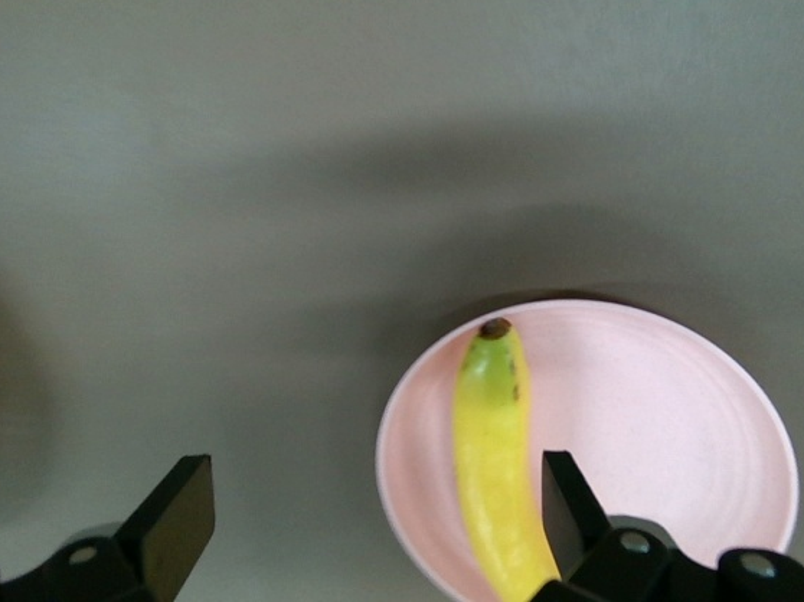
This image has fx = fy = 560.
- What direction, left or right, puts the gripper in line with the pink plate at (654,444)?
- Right, as far as I can tell.
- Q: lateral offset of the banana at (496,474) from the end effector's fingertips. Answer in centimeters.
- My estimate is 5.2 cm to the right.
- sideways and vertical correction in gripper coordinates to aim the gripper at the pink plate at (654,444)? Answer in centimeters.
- Go 13.4 cm to the right and 4.8 cm down.
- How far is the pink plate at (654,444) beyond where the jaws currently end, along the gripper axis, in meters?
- 0.111 m forward.
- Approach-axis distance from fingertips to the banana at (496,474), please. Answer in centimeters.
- The banana at (496,474): 10.1 cm.
